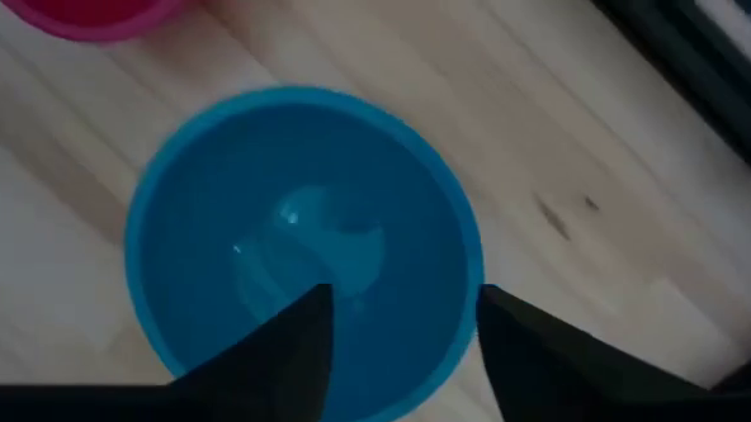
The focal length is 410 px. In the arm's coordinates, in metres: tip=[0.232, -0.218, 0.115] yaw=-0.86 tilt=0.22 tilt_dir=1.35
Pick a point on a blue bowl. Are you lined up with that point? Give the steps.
Blue bowl: at (301, 195)
Spot straight below the gripper: (408, 228)
Error right in the picture ~ -0.059 m
Error up in the picture ~ 0.015 m
Picture right, in the arm's axes = (cos(yaw), sin(yaw)) = (cos(-0.86), sin(-0.86)) = (0.652, -0.758)
Picture up, in the arm's axes = (-sin(yaw), cos(yaw)) = (0.758, 0.652)
Move = error right * picture right + error up * picture up = -0.059 * (0.652, -0.758) + 0.015 * (0.758, 0.652) = (-0.027, 0.055) m
Goal = tip + move = (0.232, -0.218) + (-0.027, 0.055) = (0.205, -0.163) m
Distance to move = sqrt((-0.027)**2 + 0.055**2) = 0.061 m
Lined up (within 0.02 m)? 0.061 >= 0.02, so no
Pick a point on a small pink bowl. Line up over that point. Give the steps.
Small pink bowl: at (98, 20)
Spot straight below the gripper: (408, 228)
Error right in the picture ~ -0.138 m
Error up in the picture ~ 0.097 m
Picture right, in the arm's axes = (cos(yaw), sin(yaw)) = (cos(-0.86), sin(-0.86)) = (0.652, -0.758)
Picture up, in the arm's axes = (-sin(yaw), cos(yaw)) = (0.758, 0.652)
Move = error right * picture right + error up * picture up = -0.138 * (0.652, -0.758) + 0.097 * (0.758, 0.652) = (-0.016, 0.168) m
Goal = tip + move = (0.232, -0.218) + (-0.016, 0.168) = (0.216, -0.050) m
Distance to move = sqrt((-0.016)**2 + 0.168**2) = 0.169 m
Lined up before the move (within 0.02 m)? 0.169 >= 0.02, so no
